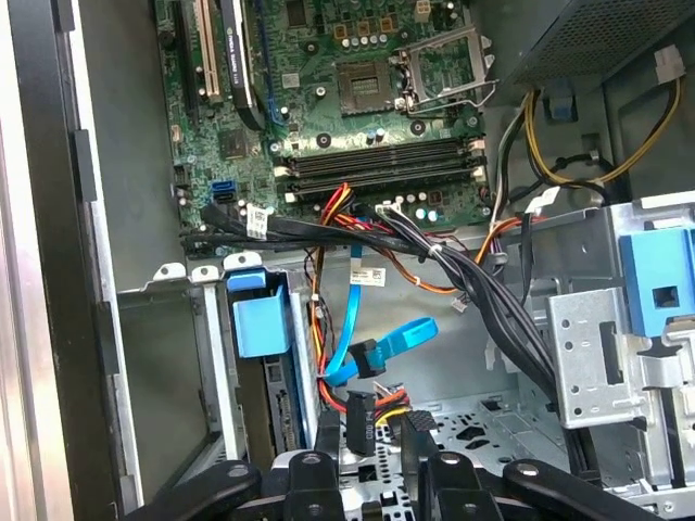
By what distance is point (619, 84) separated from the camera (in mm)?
335

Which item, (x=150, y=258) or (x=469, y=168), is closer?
(x=150, y=258)

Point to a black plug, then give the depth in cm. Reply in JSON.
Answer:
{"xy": [361, 417], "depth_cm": 17.7}

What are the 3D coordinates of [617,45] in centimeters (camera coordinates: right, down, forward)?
(17.3, -14.0, 27.1)

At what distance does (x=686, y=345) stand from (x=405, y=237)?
6.16 inches

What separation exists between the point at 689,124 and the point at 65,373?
1.230 ft

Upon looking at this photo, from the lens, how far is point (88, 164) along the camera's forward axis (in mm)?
189

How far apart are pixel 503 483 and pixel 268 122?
30.0 cm

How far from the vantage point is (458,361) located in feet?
1.171

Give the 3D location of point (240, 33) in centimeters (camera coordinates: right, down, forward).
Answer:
(-6.7, -14.8, 27.3)

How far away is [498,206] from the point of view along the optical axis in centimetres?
33.2

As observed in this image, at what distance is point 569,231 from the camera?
0.232 meters

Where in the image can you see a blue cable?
(380,346)

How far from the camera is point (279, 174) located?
323mm

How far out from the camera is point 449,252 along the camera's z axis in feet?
0.920

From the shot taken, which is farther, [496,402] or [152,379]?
[496,402]

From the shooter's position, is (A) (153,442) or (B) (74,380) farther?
(A) (153,442)

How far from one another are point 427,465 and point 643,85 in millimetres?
326

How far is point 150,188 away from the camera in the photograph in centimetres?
29.3
